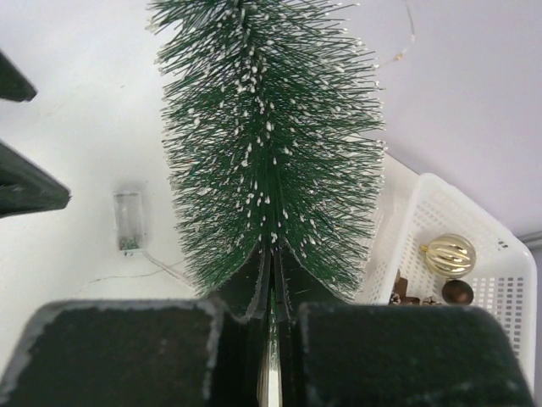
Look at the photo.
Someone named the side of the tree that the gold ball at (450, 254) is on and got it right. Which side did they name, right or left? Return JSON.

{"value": "right"}

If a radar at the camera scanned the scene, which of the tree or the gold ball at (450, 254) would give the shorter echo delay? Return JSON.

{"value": "the tree"}

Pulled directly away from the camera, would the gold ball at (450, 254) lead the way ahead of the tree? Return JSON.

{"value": "yes"}

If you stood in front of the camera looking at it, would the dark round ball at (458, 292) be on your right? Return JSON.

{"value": "no"}

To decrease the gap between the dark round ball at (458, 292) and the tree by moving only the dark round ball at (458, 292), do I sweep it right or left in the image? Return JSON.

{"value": "left"}

